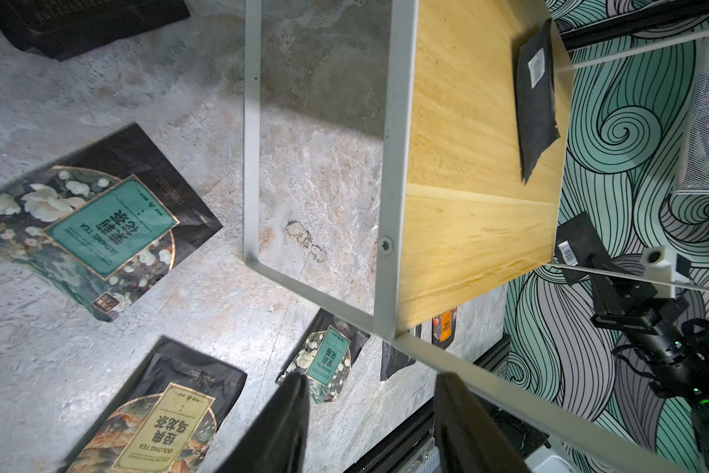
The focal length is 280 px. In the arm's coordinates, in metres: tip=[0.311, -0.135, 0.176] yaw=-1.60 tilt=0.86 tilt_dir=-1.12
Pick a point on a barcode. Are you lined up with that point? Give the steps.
Barcode: at (566, 251)
Where the gripper would land if lowered vertically: (213, 282)
Offset right in the image ≈ 0.447 m
Offset up in the image ≈ -0.019 m (as if seen from straight overhead; perspective puts the point's pixel above the landing spot)
Image right, in the arm's axes = (cos(yaw), sin(yaw)) = (cos(-1.60), sin(-1.60)) = (-0.029, -1.000)
Image up, in the arm's axes = (-sin(yaw), cos(yaw)) = (1.000, -0.029)
Move = offset right * image right + offset up * image up = 0.447 * (-0.029, -1.000) + (-0.019) * (1.000, -0.029) = (-0.032, -0.446) m
New position = tip + move = (0.311, -0.135) + (-0.032, -0.446) = (0.279, -0.581) m
Distance to move = sqrt((-0.032)^2 + (-0.446)^2) = 0.447 m
Lined up (within 0.02 m)? 0.447 >= 0.02, so no
